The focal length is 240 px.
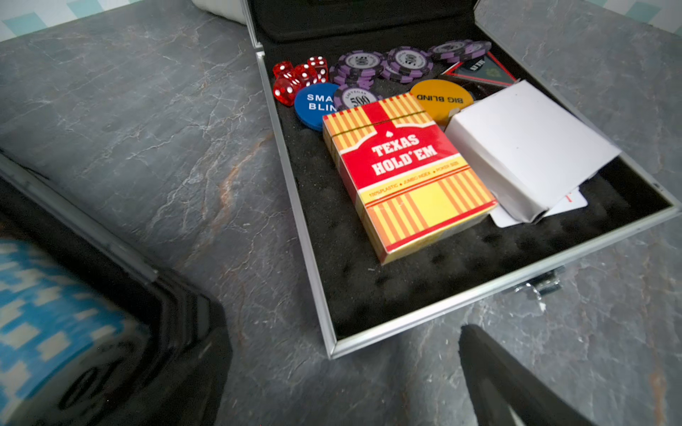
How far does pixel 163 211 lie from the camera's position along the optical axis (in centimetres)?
15.6

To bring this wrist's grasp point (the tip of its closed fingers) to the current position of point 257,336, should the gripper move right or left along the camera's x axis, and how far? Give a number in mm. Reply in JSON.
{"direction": "left", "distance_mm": 45}

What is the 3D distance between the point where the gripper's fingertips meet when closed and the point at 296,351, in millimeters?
40

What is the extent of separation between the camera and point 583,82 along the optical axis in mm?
243

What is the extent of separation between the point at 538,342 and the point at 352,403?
10.2 cm

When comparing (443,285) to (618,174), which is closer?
(443,285)

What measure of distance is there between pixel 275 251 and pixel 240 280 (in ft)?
0.079

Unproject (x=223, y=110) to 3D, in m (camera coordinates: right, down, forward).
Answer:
(-0.102, -0.077, 0.203)

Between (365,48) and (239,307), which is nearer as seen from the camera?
(239,307)

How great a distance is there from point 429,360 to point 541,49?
33.6 cm

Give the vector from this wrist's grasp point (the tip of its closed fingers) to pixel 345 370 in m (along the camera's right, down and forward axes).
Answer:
(0.001, 0.025, 0.023)

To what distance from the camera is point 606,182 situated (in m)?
0.157

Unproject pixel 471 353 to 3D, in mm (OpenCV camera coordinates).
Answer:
(46, 50, 86)

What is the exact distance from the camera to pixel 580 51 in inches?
10.68

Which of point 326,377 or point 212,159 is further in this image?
point 212,159

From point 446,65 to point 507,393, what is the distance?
0.241m

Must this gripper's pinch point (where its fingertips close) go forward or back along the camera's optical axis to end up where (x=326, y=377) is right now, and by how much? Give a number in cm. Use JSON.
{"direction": "forward", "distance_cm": 2.1}

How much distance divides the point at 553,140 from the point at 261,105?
21.4 cm

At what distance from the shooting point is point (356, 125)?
0.161 m

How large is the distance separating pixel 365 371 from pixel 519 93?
19.5 cm

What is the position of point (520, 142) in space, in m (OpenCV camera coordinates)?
(0.108, -0.036, 0.145)

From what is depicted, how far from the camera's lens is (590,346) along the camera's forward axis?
0.127 m

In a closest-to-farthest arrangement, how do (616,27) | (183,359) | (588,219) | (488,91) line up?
(183,359) → (588,219) → (488,91) → (616,27)

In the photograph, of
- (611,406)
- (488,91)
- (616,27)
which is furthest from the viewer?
(616,27)

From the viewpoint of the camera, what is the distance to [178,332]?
0.267 ft

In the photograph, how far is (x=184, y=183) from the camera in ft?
0.548

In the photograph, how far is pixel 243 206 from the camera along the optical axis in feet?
0.525
